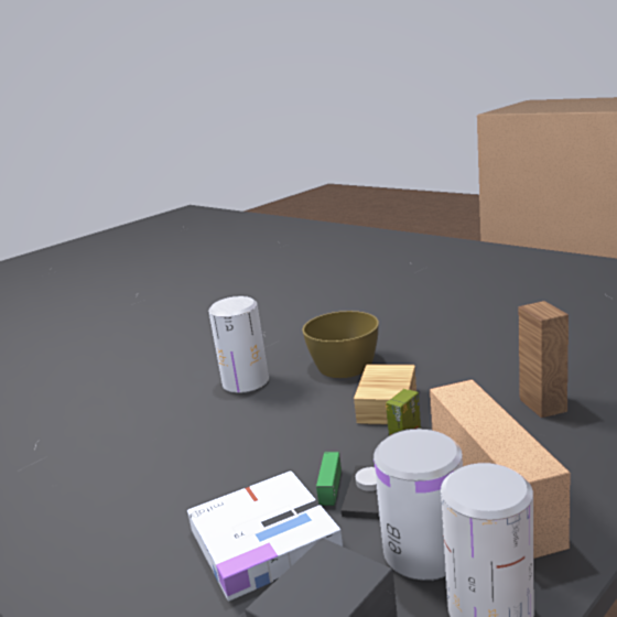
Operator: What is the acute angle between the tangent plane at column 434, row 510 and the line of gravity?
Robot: ~0 degrees
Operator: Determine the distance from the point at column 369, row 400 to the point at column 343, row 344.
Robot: ~120mm
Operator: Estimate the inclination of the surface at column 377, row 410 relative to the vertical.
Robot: ~0 degrees
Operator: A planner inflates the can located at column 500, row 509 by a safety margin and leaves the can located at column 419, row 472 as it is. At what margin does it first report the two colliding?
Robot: ~15mm
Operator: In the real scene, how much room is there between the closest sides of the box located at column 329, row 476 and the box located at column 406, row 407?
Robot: ~69mm
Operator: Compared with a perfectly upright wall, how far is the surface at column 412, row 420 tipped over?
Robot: ~0 degrees
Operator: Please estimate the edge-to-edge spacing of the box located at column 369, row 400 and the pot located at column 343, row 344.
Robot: ~32mm
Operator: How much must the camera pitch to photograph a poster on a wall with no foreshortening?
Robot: ~21 degrees
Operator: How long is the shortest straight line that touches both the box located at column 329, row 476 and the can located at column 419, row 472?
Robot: ~77mm
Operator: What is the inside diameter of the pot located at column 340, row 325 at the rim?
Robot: ~103mm
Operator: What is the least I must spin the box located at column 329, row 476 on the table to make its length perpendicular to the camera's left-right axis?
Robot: ~12 degrees
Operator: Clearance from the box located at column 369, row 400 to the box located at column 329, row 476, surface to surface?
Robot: ~96mm
